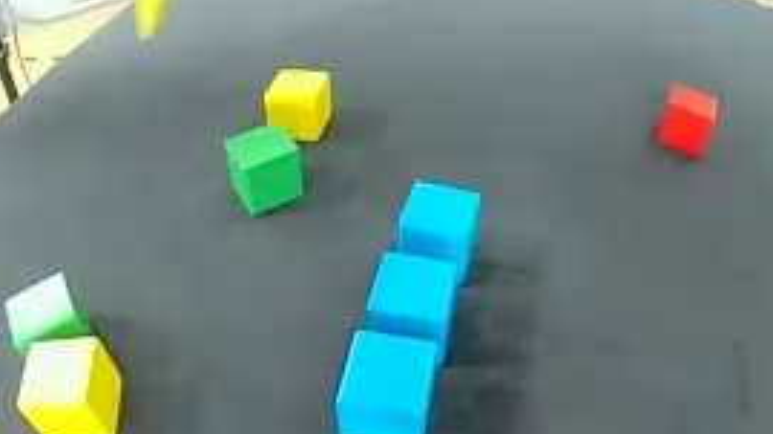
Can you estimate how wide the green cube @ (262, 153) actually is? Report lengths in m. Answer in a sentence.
In reality, the green cube @ (262, 153) is 0.035 m wide.

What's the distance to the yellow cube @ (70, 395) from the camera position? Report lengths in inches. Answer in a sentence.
The estimated depth of the yellow cube @ (70, 395) from the camera is 7.4 in.

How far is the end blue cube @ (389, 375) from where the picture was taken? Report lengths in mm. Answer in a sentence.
Looking through the camera, the end blue cube @ (389, 375) is about 201 mm away.

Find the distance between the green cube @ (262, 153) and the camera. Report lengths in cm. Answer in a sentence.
The estimated depth of the green cube @ (262, 153) from the camera is 28.3 cm.

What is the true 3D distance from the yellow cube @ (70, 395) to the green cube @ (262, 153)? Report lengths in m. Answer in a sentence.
The distance from the yellow cube @ (70, 395) to the green cube @ (262, 153) is 0.148 m.

